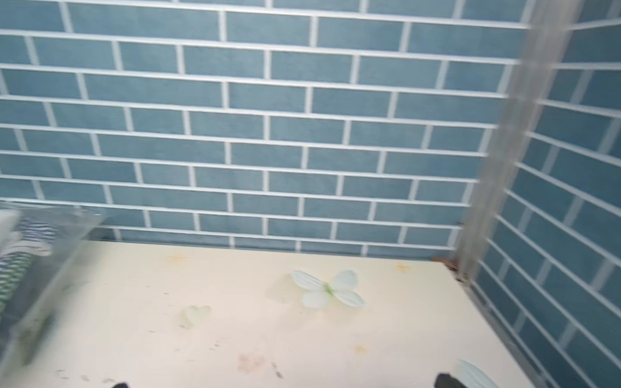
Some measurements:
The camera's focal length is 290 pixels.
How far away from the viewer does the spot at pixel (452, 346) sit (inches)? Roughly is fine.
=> 15 in
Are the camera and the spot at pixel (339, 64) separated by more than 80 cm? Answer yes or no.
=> no
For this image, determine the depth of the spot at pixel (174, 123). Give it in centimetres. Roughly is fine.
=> 45 cm
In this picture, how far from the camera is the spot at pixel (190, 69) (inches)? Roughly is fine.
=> 17 in
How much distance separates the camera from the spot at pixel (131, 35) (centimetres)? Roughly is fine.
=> 40 cm
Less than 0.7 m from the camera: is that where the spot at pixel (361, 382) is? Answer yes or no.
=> yes
